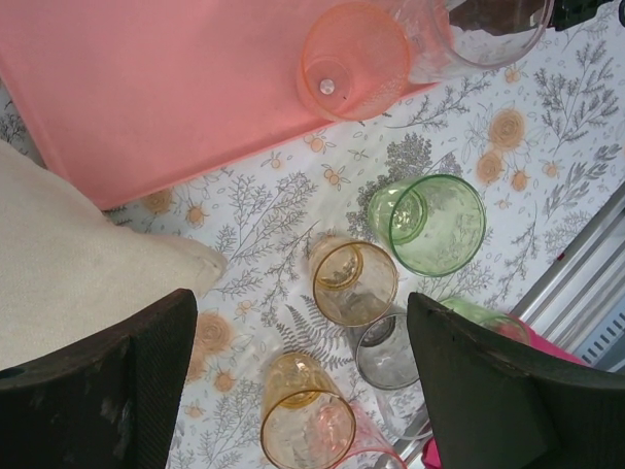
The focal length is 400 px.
Q: If only the left half of the picture were kept, would the part of the cream pillow near (55,268) be cropped out? Format: JSON
A: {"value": "no"}
Q: Turning the camera which way, right or left, would fail to move the cream pillow near (55,268) toward the centre of the frame? Format: JSON
A: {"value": "right"}
